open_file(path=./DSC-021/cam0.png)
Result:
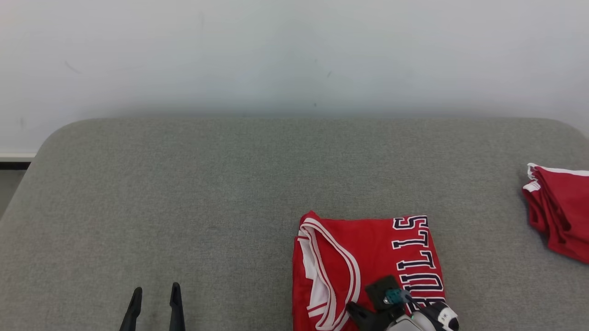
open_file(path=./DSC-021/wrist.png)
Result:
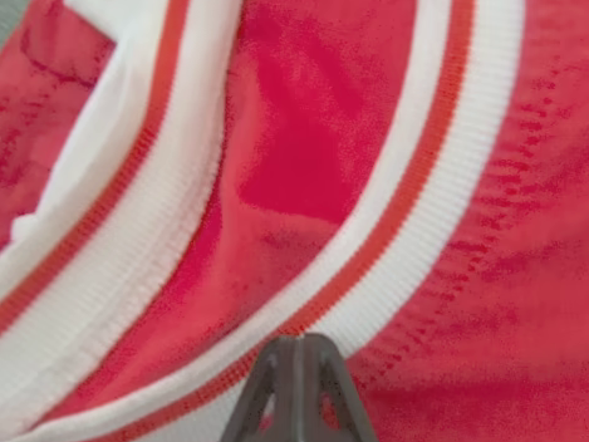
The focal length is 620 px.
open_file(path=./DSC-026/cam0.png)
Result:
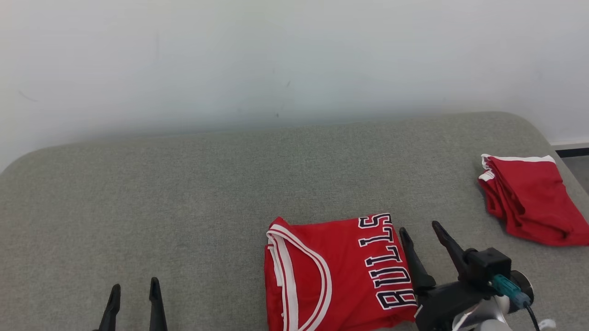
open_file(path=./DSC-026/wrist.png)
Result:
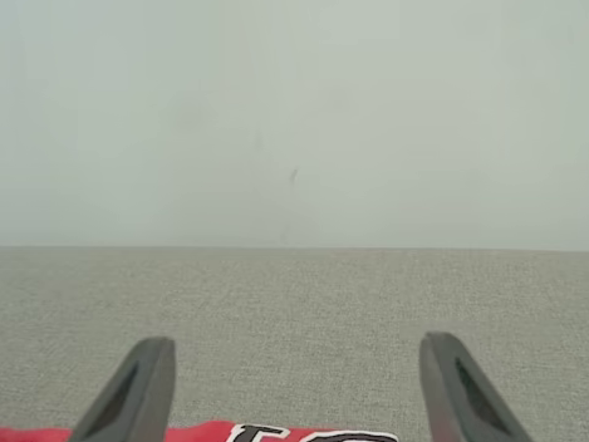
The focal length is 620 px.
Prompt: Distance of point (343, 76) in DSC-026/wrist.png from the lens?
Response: 0.602 meters

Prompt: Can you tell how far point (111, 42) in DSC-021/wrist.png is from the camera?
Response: 0.129 meters

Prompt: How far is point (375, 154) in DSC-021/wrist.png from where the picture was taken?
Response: 0.118 meters

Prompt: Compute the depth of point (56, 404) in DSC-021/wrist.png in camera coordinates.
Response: 0.112 meters

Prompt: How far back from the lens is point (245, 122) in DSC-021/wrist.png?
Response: 0.125 meters

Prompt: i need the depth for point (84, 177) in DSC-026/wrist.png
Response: 0.687 meters

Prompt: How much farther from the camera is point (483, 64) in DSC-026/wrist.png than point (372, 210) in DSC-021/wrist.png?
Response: 0.466 meters

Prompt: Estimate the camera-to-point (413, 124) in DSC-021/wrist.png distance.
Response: 0.113 meters

